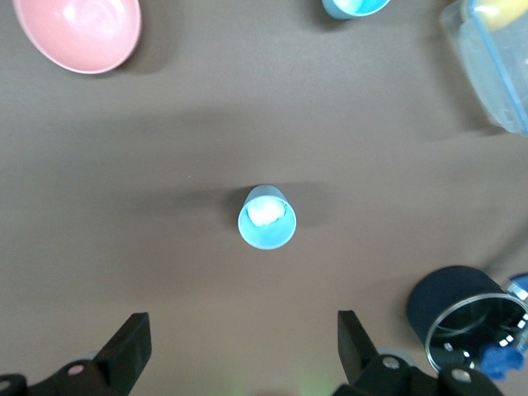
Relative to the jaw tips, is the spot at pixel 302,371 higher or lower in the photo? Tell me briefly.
In the photo, the spot at pixel 302,371 appears lower than the jaw tips.
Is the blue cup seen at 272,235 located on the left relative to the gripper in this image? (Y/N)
N
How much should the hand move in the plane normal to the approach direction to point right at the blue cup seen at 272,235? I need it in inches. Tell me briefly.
The gripper should go 0.9 inches right and 1.1 inches down.
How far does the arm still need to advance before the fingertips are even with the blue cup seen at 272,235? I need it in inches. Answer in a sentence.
Counting only the direction the gripper points, the blue cup seen at 272,235 is ahead of the jaw tips by 11.6 inches.
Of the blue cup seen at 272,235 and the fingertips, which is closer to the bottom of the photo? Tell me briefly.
The fingertips are nearer the bottom of the photo than the blue cup seen at 272,235.
